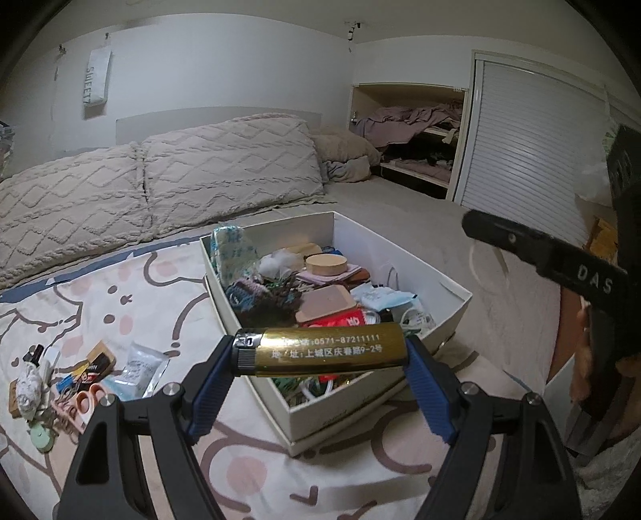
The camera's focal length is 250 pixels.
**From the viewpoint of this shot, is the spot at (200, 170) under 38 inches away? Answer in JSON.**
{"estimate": true}

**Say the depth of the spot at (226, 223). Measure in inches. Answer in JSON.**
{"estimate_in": 28.1}

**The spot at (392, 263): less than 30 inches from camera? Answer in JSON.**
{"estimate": true}

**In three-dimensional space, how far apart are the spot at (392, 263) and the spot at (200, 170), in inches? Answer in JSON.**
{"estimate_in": 26.4}

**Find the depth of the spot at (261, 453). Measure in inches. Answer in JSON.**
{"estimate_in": 7.8}

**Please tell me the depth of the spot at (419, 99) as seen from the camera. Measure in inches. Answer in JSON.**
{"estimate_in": 44.9}

